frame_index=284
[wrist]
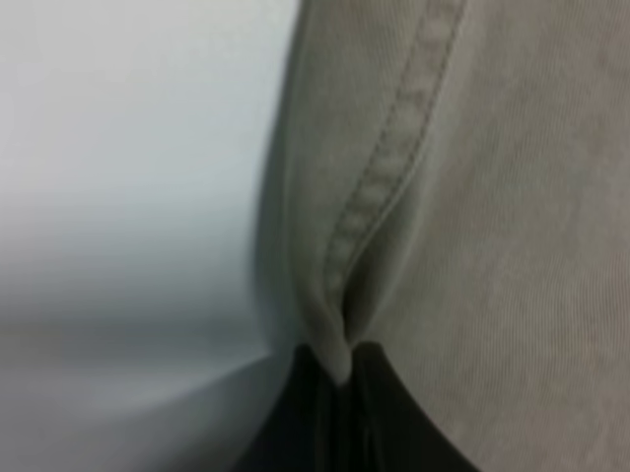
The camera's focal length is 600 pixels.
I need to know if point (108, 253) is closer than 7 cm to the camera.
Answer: No
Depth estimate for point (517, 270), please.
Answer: I'd say 11.8 cm.
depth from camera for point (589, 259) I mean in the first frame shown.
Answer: 12.0 cm, roughly.
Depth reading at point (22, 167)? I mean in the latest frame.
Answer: It's roughly 9.3 cm from the lens.
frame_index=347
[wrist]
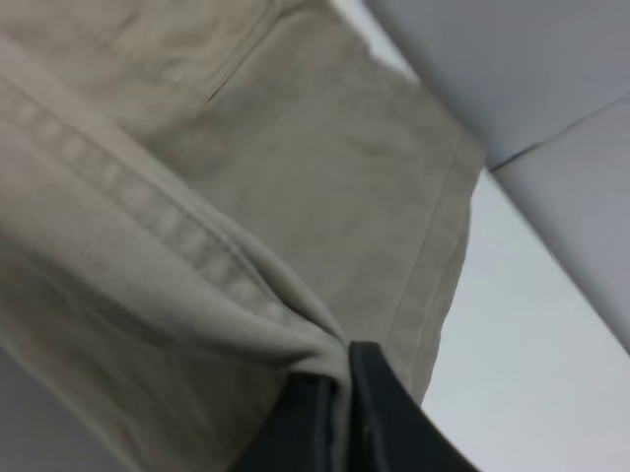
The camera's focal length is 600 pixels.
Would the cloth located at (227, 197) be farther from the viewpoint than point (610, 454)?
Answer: No
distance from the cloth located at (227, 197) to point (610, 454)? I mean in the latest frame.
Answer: 31.3 cm
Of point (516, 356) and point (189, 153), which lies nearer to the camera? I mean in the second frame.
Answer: That would be point (189, 153).
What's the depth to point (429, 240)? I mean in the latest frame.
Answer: Its depth is about 38.2 cm.
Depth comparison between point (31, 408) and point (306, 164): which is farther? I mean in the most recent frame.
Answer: My answer is point (306, 164).
